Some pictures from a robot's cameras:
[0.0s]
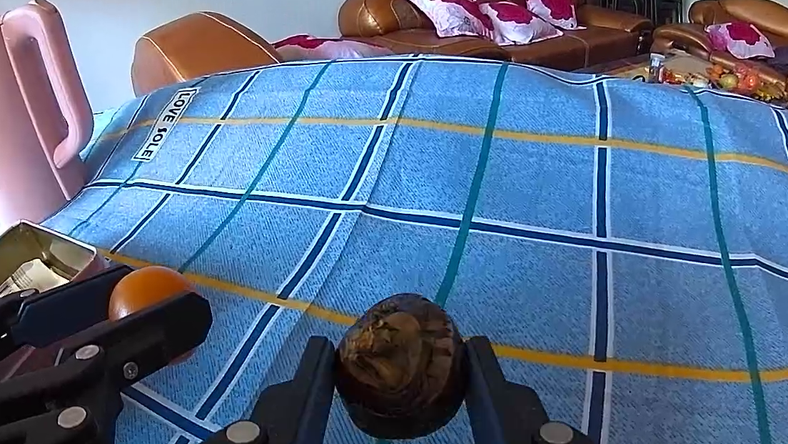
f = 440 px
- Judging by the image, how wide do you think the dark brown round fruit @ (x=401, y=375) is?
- 3.5 cm.
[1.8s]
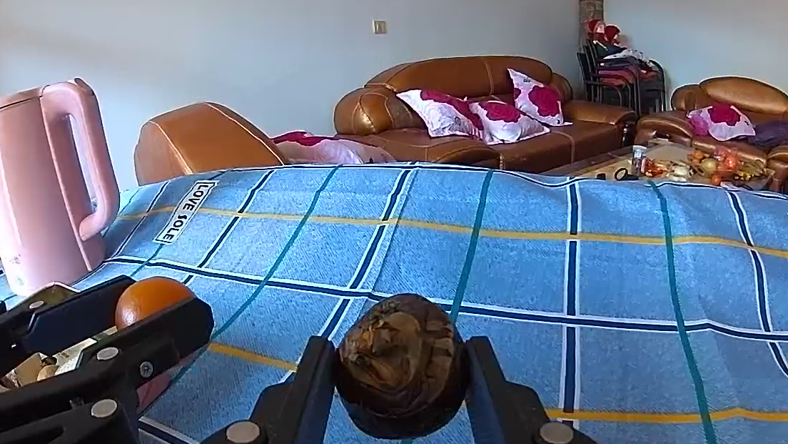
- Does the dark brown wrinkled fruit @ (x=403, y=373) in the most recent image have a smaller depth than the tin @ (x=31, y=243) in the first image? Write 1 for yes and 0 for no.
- 1
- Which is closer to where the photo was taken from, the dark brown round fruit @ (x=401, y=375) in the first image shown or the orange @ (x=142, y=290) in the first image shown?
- The dark brown round fruit.
